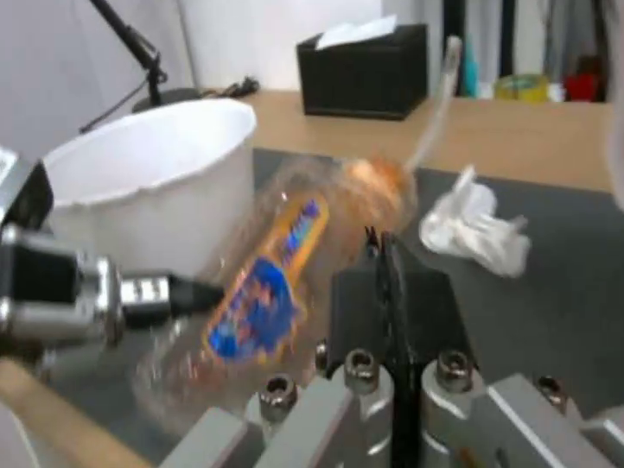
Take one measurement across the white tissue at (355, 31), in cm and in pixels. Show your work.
Real size ≈ 13.1 cm
Opposite edges: (318, 39), (396, 23)
Apparent size = √((396 − 318)² + (39 − 23)²) = 80 px
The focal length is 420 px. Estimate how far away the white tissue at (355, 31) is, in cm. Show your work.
Depth = focal length × real size ÷ apparent size = 420 × 13.1 ÷ 80 = 68.8 cm
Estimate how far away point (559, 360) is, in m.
0.29
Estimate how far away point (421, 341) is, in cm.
10.0
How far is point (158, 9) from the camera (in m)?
1.03
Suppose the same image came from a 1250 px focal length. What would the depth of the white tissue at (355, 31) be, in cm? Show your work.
Depth = focal length × real size ÷ apparent size = 1250 × 13.1 ÷ 80 = 204.7 cm
